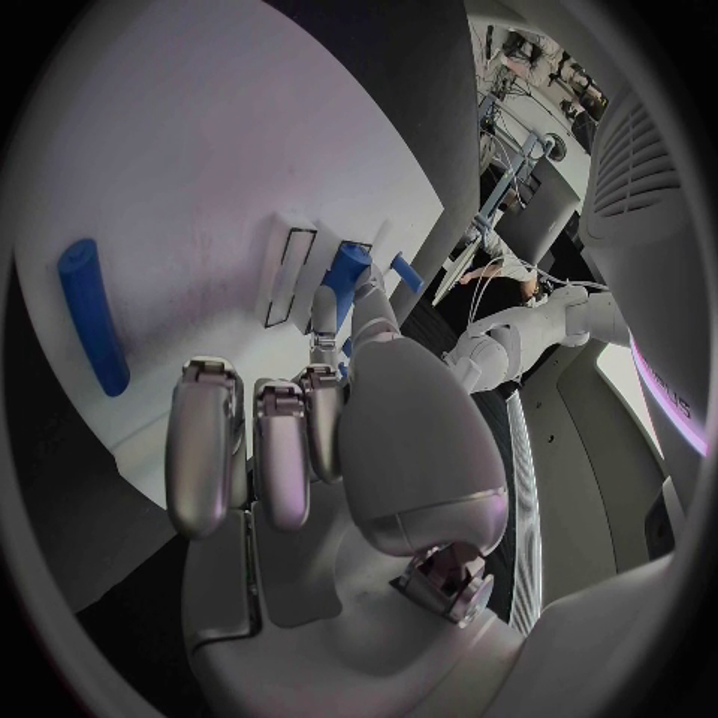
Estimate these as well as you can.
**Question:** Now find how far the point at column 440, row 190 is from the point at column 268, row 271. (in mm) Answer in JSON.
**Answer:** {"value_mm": 246}

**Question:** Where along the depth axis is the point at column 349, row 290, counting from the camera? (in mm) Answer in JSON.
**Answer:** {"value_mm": 133}

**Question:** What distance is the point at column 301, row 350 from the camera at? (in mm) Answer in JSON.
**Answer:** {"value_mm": 214}

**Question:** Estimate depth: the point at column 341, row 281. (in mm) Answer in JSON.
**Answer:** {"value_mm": 128}

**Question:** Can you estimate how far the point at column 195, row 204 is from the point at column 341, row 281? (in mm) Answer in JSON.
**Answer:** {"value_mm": 91}

